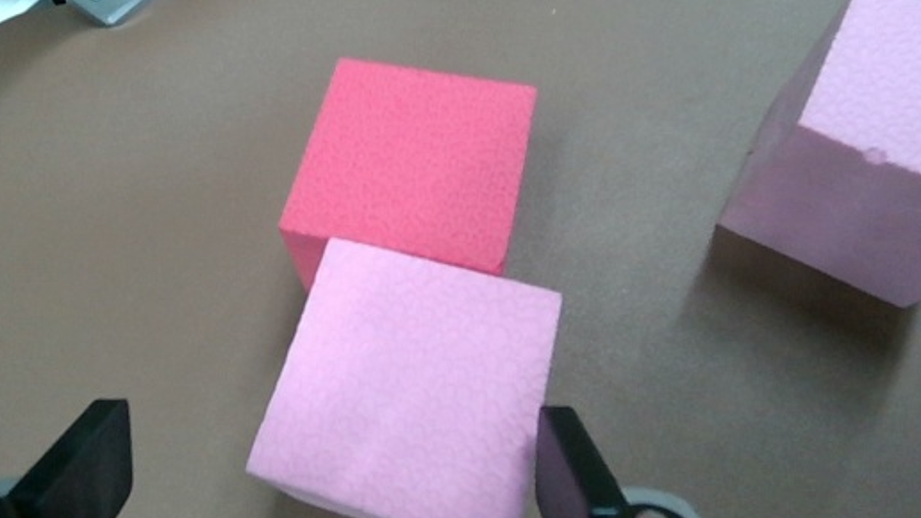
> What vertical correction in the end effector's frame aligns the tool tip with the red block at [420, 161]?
Up by 6.5 cm
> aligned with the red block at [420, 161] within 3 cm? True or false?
False
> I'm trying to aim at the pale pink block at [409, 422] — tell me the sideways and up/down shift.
Right by 1.7 cm and up by 0.8 cm
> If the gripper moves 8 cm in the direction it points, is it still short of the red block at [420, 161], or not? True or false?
False
